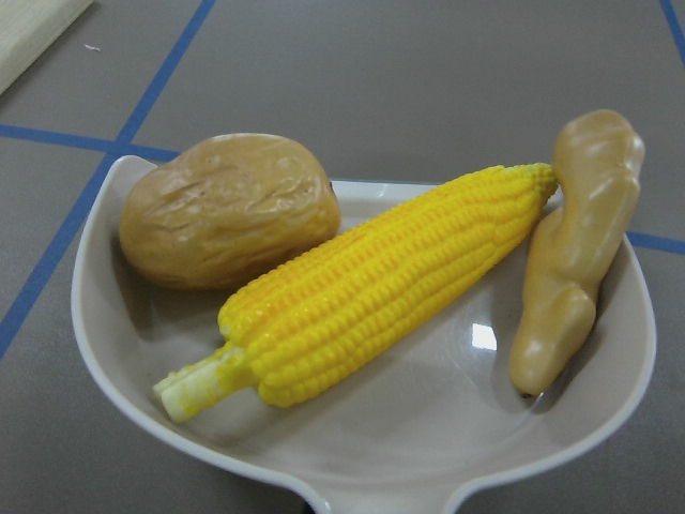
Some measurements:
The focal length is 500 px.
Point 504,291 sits 25 centimetres from the camera.
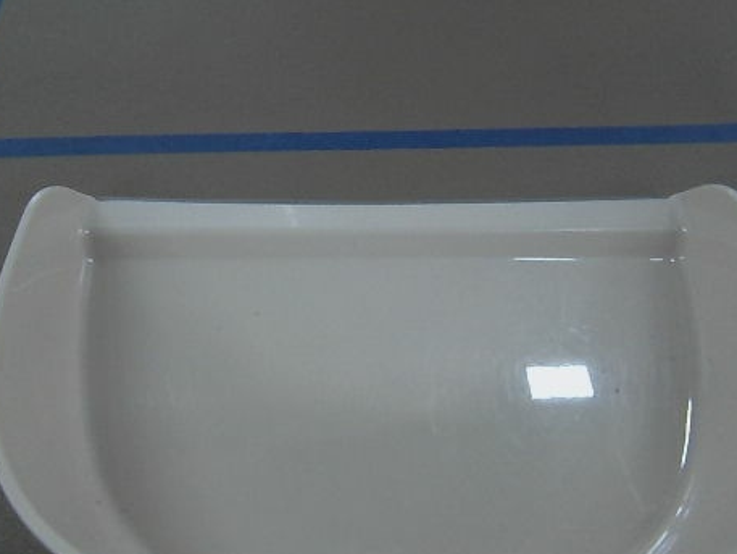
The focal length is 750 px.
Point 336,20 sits 35 centimetres from the camera.
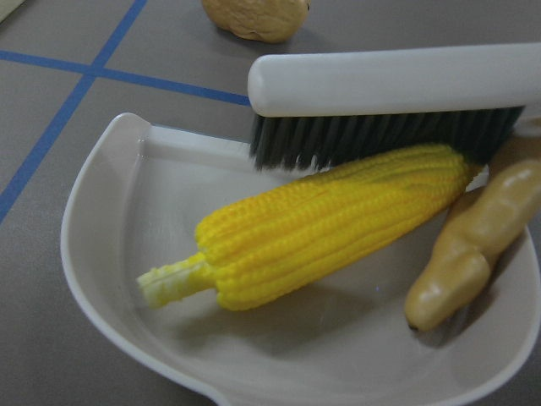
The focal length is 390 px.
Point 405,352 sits 20 centimetres from the camera.
